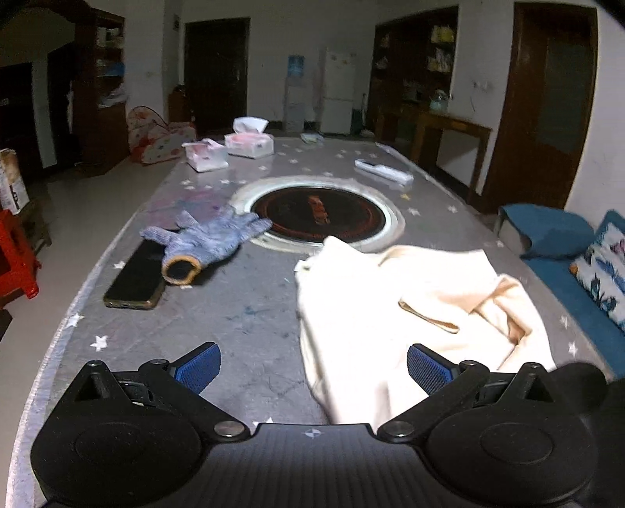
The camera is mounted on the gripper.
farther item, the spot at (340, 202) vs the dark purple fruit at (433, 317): not in the image
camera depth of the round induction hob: 49.9cm
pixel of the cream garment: (410, 309)
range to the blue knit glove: 36.5cm
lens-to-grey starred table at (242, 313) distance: 29.5cm
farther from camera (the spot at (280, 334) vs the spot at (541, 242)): the spot at (541, 242)
